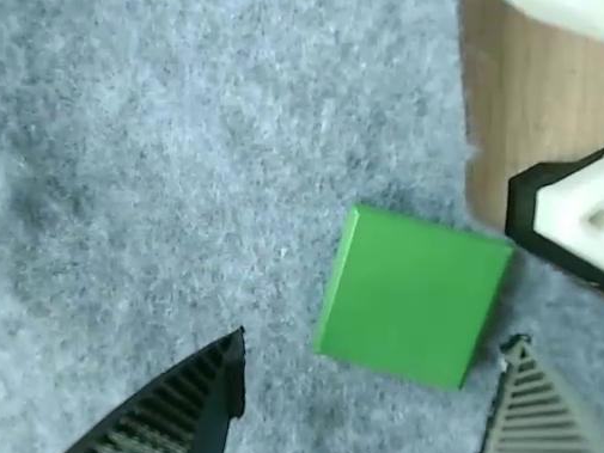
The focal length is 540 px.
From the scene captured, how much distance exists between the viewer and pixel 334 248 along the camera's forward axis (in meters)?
0.127

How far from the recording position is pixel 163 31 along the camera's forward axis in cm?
11.7

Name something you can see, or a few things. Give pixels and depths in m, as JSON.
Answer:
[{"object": "green square", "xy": [409, 293], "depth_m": 0.120}]

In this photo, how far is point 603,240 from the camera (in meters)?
0.112

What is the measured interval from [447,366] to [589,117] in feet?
0.203

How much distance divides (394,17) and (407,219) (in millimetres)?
41

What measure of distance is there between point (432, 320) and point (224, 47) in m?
0.075

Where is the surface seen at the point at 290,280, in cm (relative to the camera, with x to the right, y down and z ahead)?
(-0.3, 1.3, 13.0)

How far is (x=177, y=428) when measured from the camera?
0.090m

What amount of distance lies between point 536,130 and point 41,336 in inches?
5.10

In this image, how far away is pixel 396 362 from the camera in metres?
0.123

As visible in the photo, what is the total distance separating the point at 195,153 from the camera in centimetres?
12.4

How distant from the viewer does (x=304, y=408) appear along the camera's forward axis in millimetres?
139

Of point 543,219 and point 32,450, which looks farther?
point 32,450

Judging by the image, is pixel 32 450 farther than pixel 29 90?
Yes

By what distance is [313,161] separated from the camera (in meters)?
0.122

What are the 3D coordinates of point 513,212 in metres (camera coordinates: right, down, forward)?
(0.047, -0.003, 0.123)
